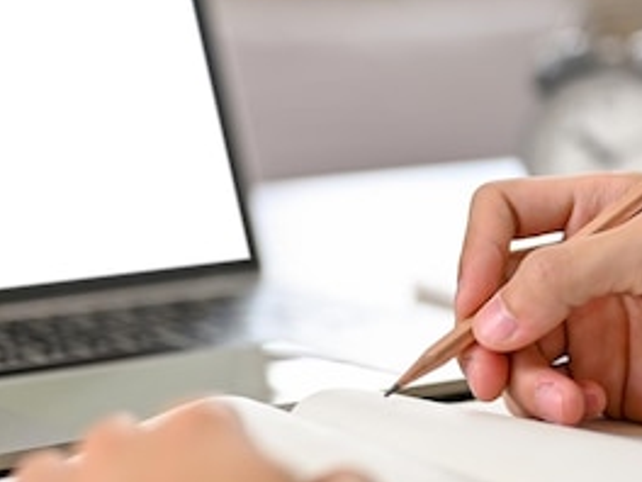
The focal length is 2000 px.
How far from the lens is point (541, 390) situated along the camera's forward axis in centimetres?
83

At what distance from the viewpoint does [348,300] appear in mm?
1192

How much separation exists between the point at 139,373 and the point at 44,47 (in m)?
0.29

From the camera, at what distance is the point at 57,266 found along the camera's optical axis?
3.72ft

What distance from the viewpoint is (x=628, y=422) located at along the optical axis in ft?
2.82

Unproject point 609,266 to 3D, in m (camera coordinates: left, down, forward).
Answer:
(-0.11, 0.01, 0.80)

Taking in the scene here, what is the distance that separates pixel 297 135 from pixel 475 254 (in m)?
1.72

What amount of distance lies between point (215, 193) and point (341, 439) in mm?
478

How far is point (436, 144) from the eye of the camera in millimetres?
2637

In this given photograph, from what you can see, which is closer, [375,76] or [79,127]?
[79,127]

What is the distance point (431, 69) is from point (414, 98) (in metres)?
0.07

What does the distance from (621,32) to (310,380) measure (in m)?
1.25

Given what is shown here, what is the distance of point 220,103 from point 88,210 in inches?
4.8

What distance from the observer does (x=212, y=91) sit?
122 cm

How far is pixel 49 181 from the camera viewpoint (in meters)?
1.15

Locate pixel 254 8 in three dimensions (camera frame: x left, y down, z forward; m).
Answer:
(0.09, -0.33, 2.80)

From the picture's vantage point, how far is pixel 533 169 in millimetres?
1660

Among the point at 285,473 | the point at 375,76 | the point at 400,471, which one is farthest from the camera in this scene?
the point at 375,76

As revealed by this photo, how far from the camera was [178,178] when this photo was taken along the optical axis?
1188mm

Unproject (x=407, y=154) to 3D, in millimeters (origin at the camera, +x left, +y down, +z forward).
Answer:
(-112, -113, 2614)

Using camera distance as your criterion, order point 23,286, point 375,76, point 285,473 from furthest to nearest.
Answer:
point 375,76 → point 23,286 → point 285,473

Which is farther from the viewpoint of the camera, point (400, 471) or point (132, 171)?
point (132, 171)

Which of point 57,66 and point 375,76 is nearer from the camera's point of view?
point 57,66
